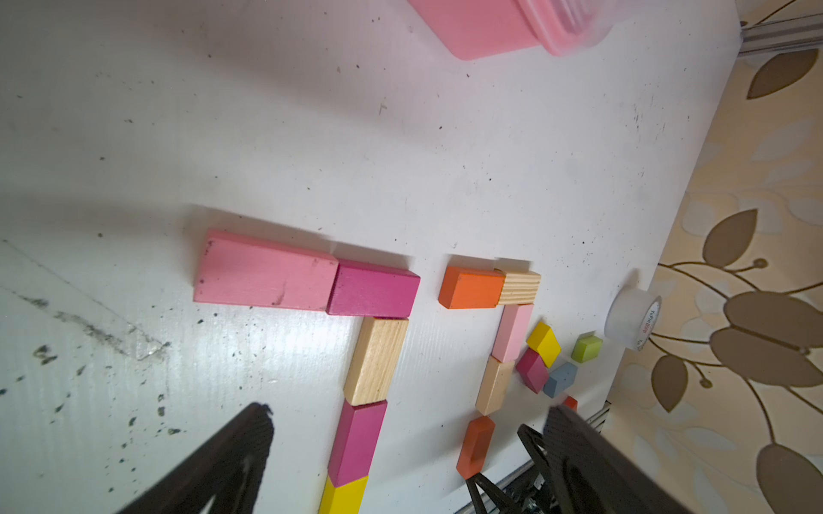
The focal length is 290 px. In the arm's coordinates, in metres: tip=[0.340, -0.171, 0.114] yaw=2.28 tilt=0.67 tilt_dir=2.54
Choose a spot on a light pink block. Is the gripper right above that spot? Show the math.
Light pink block: at (515, 318)
Where the gripper would land: (319, 315)
Offset right in the picture ≈ 0.191 m
Offset up in the picture ≈ -0.064 m
Picture right, in the arm's axes = (cos(yaw), sin(yaw)) = (cos(2.28), sin(2.28)) = (-0.651, 0.759)
Picture up, in the arm's axes = (-sin(yaw), cos(yaw)) = (-0.759, -0.651)
Move = offset right × picture right + offset up × picture up = 0.191 × (-0.651, 0.759) + (-0.064) × (-0.759, -0.651) = (-0.076, 0.187) m
New position = tip + move = (0.340, -0.171) + (-0.076, 0.187) = (0.264, 0.016) m
Distance to move = √((-0.076)² + 0.187²) = 0.202 m
Lined up (within 0.02 m)? 0.202 ≥ 0.02, so no
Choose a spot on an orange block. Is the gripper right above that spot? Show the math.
Orange block: at (473, 288)
Where the gripper would land: (319, 315)
Offset right in the picture ≈ 0.123 m
Offset up in the picture ≈ -0.016 m, ignoring height (the point only appears above the landing spot because of the viewpoint)
Picture right, in the arm's axes = (cos(yaw), sin(yaw)) = (cos(2.28), sin(2.28)) = (-0.651, 0.759)
Picture up, in the arm's axes = (-sin(yaw), cos(yaw)) = (-0.759, -0.651)
Move = offset right × picture right + offset up × picture up = 0.123 × (-0.651, 0.759) + (-0.016) × (-0.759, -0.651) = (-0.068, 0.104) m
New position = tip + move = (0.340, -0.171) + (-0.068, 0.104) = (0.272, -0.067) m
Distance to move = √((-0.068)² + 0.104²) = 0.124 m
Lined up (within 0.02 m)? 0.124 ≥ 0.02, so no
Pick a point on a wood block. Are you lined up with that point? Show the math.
Wood block: at (381, 338)
Where the gripper would land: (319, 315)
Offset right in the picture ≈ 0.040 m
Offset up in the picture ≈ -0.029 m
Picture right, in the arm's axes = (cos(yaw), sin(yaw)) = (cos(2.28), sin(2.28)) = (-0.651, 0.759)
Picture up, in the arm's axes = (-sin(yaw), cos(yaw)) = (-0.759, -0.651)
Move = offset right × picture right + offset up × picture up = 0.040 × (-0.651, 0.759) + (-0.029) × (-0.759, -0.651) = (-0.004, 0.049) m
New position = tip + move = (0.340, -0.171) + (-0.004, 0.049) = (0.336, -0.122) m
Distance to move = √((-0.004)² + 0.049²) = 0.049 m
Lined up (within 0.02 m)? 0.049 ≥ 0.02, so no
